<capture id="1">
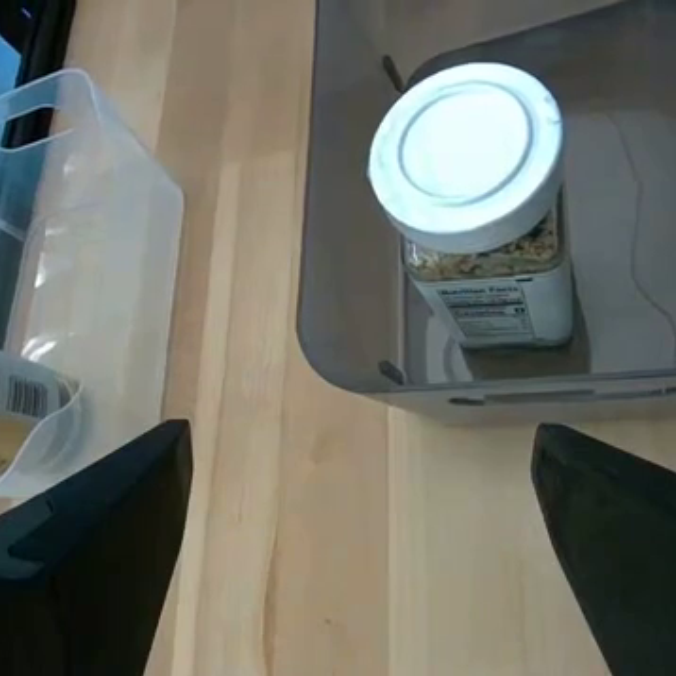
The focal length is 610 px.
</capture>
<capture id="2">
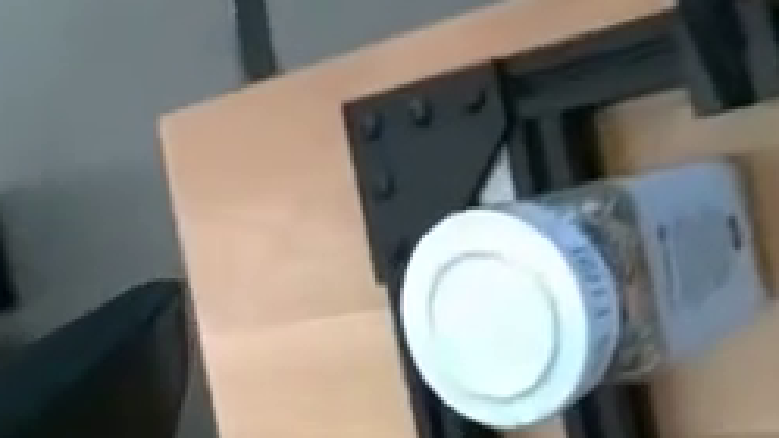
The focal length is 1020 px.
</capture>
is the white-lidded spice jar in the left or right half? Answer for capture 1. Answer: right
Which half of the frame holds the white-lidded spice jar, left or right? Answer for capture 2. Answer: right
